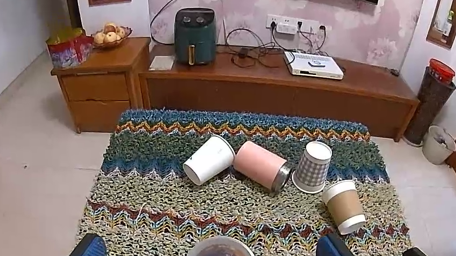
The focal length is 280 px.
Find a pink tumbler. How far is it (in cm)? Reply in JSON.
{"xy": [261, 166], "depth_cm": 50.5}
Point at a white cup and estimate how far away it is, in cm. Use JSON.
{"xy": [208, 159], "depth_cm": 51.3}
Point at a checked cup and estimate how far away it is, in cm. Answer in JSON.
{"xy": [313, 161], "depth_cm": 48.1}
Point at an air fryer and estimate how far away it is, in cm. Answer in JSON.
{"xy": [195, 36], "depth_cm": 132.4}
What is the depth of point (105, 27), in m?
1.365
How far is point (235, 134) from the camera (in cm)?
64.3
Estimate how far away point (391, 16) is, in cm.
135.5
